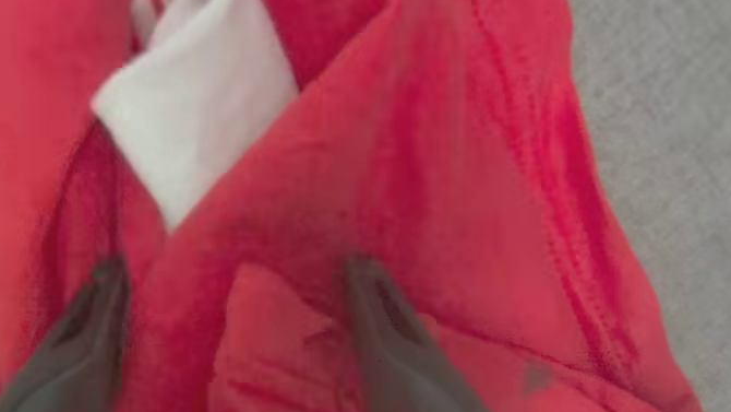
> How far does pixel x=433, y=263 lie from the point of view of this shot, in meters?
0.126
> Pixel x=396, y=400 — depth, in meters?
0.080
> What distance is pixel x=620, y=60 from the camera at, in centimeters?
14.5
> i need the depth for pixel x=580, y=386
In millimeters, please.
138
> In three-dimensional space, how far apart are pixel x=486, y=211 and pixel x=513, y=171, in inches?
0.5
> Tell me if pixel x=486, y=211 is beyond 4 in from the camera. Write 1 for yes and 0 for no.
1
